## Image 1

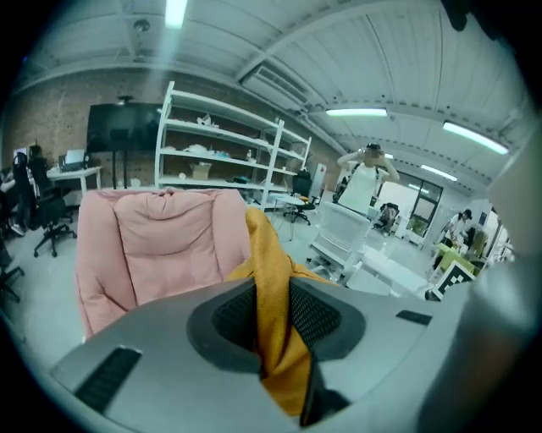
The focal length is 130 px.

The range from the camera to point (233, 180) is 2.50 metres.
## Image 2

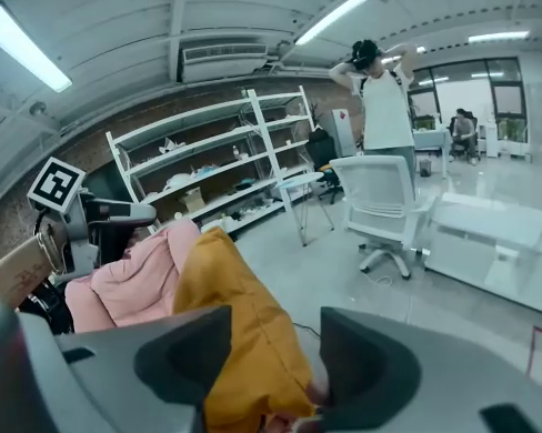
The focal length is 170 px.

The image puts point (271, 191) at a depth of 3.28 metres.
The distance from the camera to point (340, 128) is 3.20 metres.
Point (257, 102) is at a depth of 2.25 metres.
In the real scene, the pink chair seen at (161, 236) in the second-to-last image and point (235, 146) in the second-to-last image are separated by 2.65 metres, point to point.
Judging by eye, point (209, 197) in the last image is 2.75 metres from the camera.
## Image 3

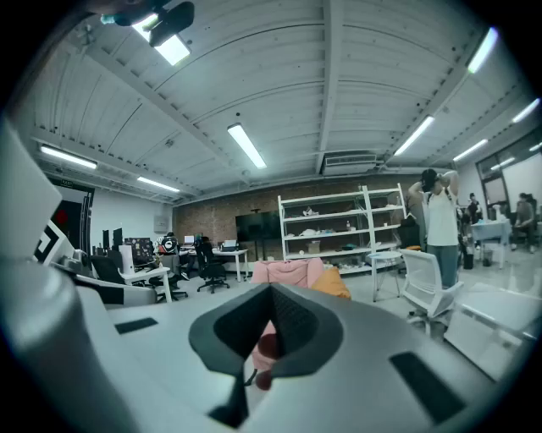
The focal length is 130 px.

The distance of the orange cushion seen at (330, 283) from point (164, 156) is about 3.46 metres.
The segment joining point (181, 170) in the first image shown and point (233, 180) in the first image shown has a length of 1.02 metres.
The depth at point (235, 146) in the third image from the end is 2.48 metres.
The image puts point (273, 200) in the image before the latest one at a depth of 2.89 metres.
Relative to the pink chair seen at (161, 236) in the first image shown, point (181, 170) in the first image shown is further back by 1.66 metres.
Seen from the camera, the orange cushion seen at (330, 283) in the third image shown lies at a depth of 0.61 metres.
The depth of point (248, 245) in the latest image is 3.62 metres.
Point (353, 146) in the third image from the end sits 4.21 metres from the camera.
